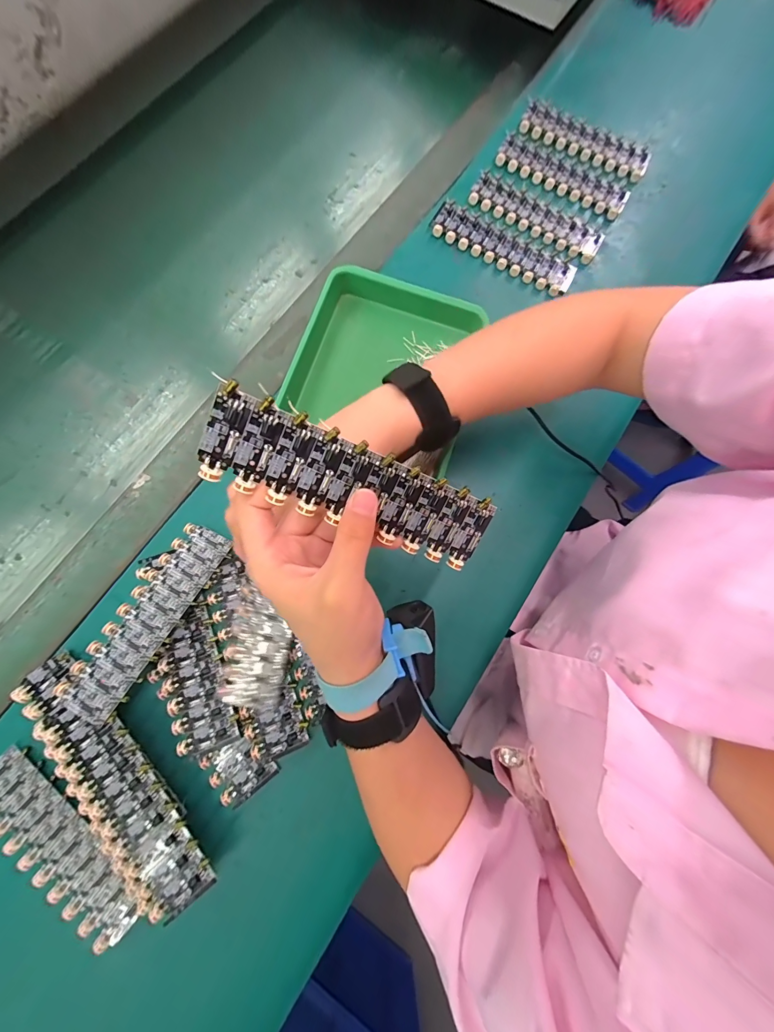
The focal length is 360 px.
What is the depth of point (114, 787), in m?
0.251
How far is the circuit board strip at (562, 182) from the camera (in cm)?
40.8
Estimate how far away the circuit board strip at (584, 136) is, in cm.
41.7
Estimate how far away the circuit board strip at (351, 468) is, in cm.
18.6
